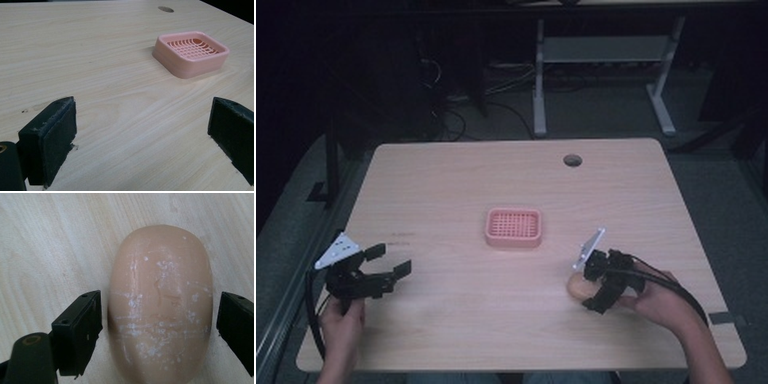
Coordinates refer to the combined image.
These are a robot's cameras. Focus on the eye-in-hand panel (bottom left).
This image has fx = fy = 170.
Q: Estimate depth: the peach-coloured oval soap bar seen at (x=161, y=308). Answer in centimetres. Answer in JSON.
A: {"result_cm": 8.6}
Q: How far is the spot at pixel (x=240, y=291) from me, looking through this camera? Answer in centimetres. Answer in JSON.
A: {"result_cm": 10.9}
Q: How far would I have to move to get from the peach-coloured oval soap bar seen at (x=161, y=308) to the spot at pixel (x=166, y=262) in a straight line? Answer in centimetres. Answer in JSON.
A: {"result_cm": 2.4}
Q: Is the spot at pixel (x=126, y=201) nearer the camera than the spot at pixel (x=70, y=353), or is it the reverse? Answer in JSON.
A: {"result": "spot at pixel (x=70, y=353)"}
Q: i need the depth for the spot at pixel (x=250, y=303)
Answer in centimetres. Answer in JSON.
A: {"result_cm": 7.2}
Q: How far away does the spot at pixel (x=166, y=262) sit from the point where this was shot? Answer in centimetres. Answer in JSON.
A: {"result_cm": 8.7}
